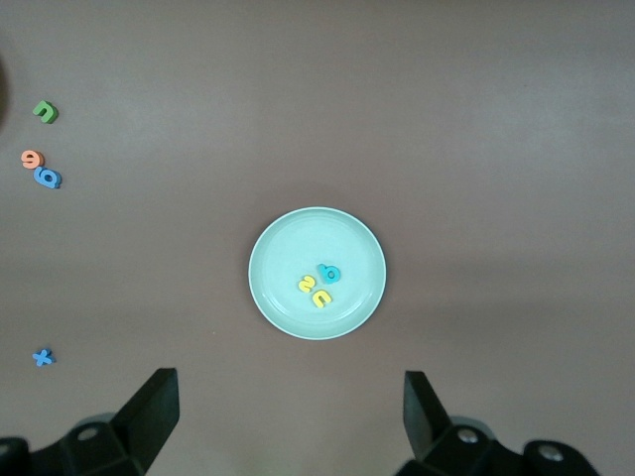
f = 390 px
Operator: Does aligning the hand with the green plate at (283, 248) involve moving right? Return a boolean.
Robot: False
Operator: would 17 cm of forward travel leave the gripper short of the green plate at (283, 248)
Return a boolean.
Robot: True
